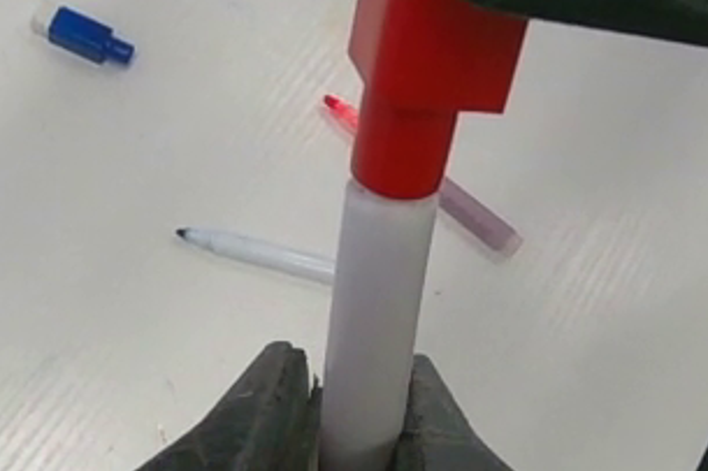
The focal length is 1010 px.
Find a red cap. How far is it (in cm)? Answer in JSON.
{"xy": [435, 47], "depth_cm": 8.7}
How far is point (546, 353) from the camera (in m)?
0.431
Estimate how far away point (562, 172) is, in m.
0.462
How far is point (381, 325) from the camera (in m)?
0.103
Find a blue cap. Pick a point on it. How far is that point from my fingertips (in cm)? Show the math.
Where the fingertips would meet: pixel (357, 366), depth: about 14.9 cm
Blue cap: pixel (84, 35), depth: about 40.5 cm
Ahead = object depth - fingertip depth = 40.5 - 14.9 = 25.6 cm
Right of the fingertips: about -11.8 cm
Down from the fingertips: about -10.5 cm
Distance = sqrt(ahead^2 + right^2 + down^2) = sqrt(25.6^2 + (-11.8)^2 + (-10.5)^2) = 30.1 cm
